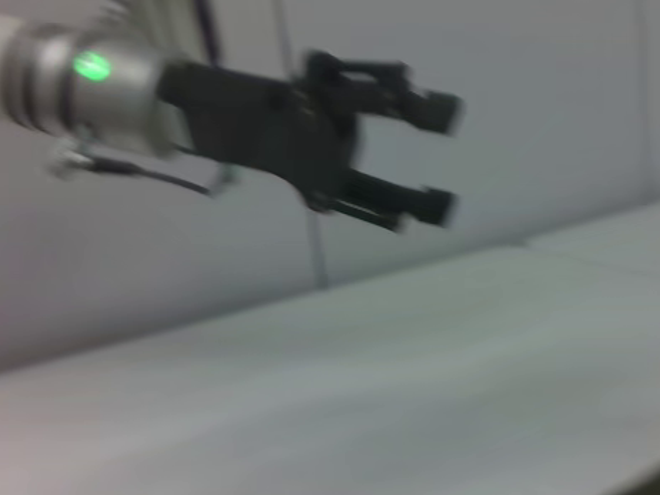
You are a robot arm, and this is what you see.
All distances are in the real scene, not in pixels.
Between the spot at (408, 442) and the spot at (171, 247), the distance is 37.8 centimetres.
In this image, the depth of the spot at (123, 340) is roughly 77.9 centimetres.
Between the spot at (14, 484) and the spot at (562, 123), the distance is 61.9 centimetres.
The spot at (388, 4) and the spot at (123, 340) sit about 38.6 centimetres from each other.
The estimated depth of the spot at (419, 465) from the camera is 43.2 centimetres.
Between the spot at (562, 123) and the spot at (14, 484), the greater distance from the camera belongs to the spot at (562, 123).
